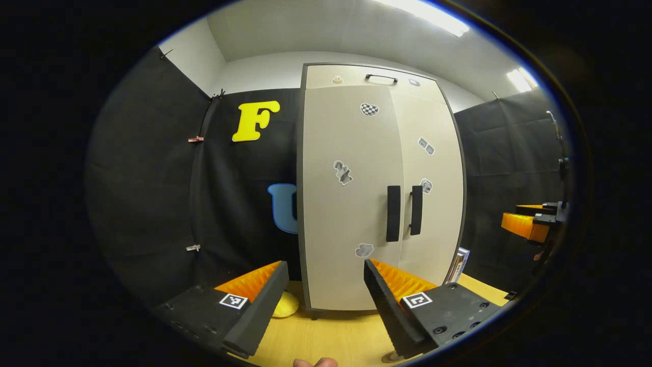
What is the true 3D distance from the spot at (340, 304) to the spot at (255, 128) in centimeters? Roughly is fine.
Approx. 105 centimeters
What's the camera depth reading for the spot at (392, 89) in centimeters? Roughly is fine.
Approx. 44 centimeters
Is the spot at (345, 127) in front of the spot at (228, 250), as seen from the camera? Write 1 for yes and 0 for no.
1
From where the camera is, is the spot at (410, 158) the more distant one compared to the spot at (255, 128)? Write 1 for yes and 0 for no.
0
Please tell me whether the spot at (340, 304) or the spot at (248, 118) is farther from the camera.
The spot at (248, 118)
Distance, the spot at (410, 158) to the spot at (392, 89) in centimeters? Roughly is fine.
Approx. 30 centimeters
How far is the spot at (248, 118) located from the spot at (345, 127) in centimeters? Roughly is fine.
Approx. 77 centimeters
